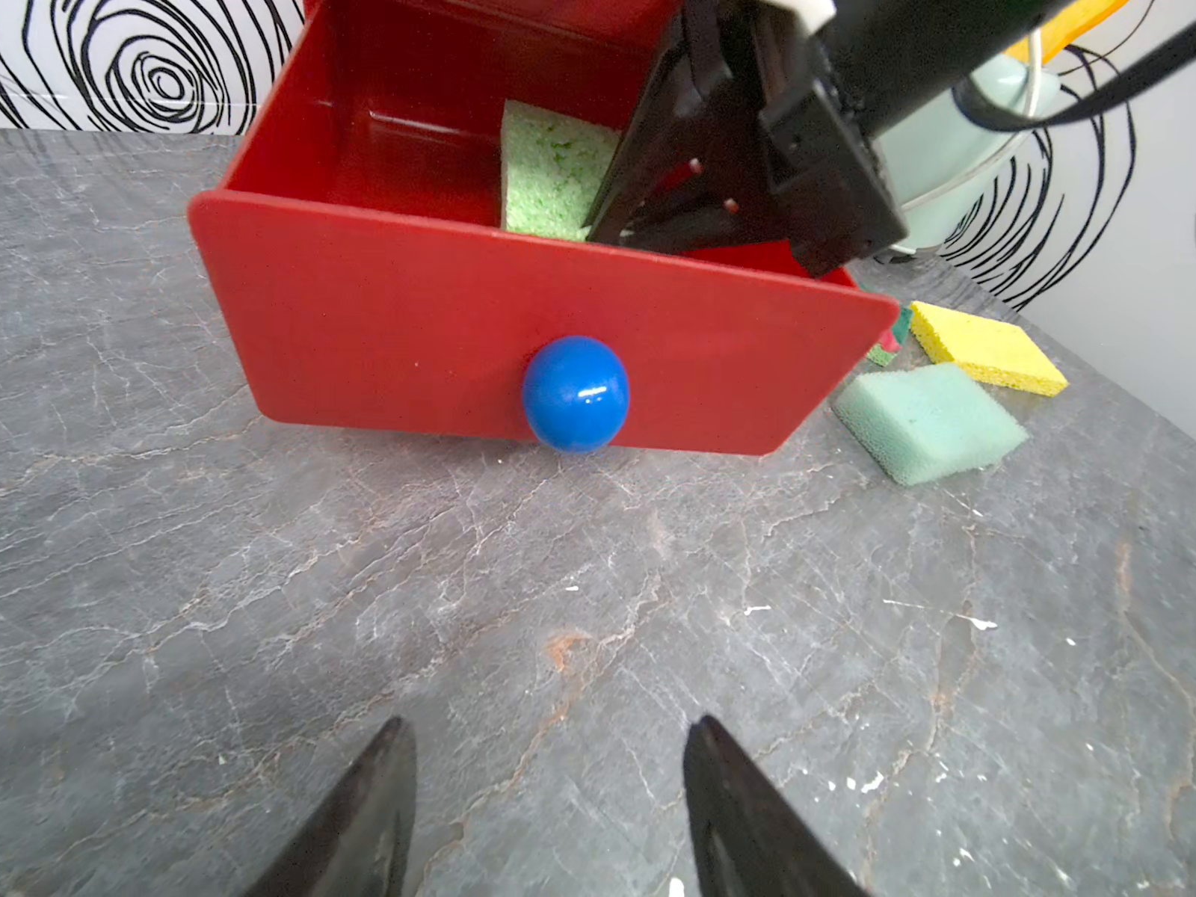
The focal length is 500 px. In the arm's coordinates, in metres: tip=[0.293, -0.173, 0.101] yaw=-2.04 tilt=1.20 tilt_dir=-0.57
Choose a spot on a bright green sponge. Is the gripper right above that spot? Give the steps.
Bright green sponge: pixel (923, 418)
Spot straight below the gripper: (475, 814)
Gap right in the picture ≈ 0.268 m
Gap up in the picture ≈ 0.204 m
Picture right, in the arm's axes = (cos(yaw), sin(yaw)) = (cos(-2.04), sin(-2.04)) = (-0.452, -0.892)
Picture up, in the arm's axes = (-sin(yaw), cos(yaw)) = (0.892, -0.452)
Move = gap right × picture right + gap up × picture up = 0.268 × (-0.452, -0.892) + 0.204 × (0.892, -0.452) = (0.061, -0.331) m
Target = tip + move = (0.293, -0.173) + (0.061, -0.331) = (0.354, -0.504) m
Length of the move = √(0.061² + (-0.331)²) = 0.337 m
Lined up (within 0.02 m)? 0.337 ≥ 0.02, so no
